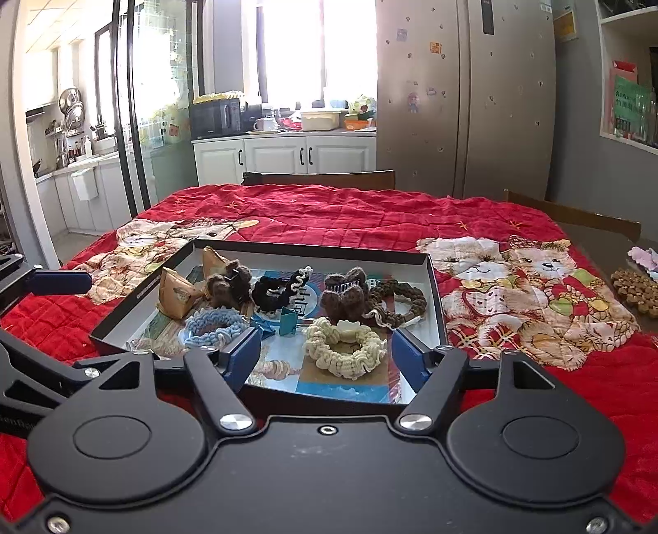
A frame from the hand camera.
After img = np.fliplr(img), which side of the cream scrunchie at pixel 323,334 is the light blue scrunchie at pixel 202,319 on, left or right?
right
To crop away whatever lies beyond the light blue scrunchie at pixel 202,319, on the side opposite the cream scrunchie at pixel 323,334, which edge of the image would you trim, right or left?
left
